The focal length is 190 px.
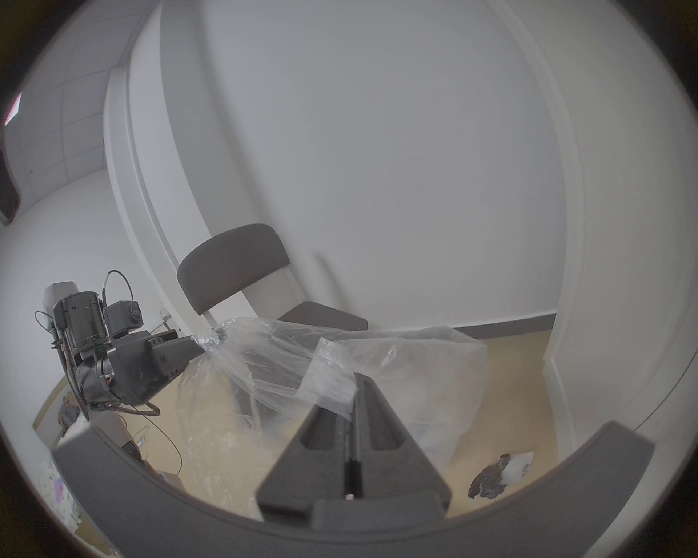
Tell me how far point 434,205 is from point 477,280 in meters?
0.317

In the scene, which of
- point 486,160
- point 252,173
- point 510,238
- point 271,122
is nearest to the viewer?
point 486,160

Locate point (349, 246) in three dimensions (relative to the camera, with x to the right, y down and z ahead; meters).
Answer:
(-0.001, -0.136, 0.749)

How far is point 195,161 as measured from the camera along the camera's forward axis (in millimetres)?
541

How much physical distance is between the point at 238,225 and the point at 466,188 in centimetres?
88.0

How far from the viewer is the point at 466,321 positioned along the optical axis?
71.0cm

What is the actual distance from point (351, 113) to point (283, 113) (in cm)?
28.8

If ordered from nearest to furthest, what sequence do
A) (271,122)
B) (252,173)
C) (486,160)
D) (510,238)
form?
(486,160) → (510,238) → (271,122) → (252,173)

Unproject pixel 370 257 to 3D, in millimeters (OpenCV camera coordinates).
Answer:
(81, -92, 737)

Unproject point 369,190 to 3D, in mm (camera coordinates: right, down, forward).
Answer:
(69, -307, 606)

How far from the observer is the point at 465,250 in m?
0.579

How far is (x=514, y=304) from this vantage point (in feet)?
1.926

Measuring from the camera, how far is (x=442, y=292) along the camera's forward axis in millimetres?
693

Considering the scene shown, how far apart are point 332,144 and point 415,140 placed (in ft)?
0.916

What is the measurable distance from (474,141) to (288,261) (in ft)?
2.437

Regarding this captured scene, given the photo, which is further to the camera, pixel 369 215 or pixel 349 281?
pixel 349 281

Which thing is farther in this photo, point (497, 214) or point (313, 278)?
point (313, 278)

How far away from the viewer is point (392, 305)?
81.7 cm

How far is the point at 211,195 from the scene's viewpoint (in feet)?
2.033

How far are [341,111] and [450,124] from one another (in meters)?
0.347

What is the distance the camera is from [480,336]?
2.339 feet

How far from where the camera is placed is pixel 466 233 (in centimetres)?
55.0

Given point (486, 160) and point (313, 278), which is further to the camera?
point (313, 278)
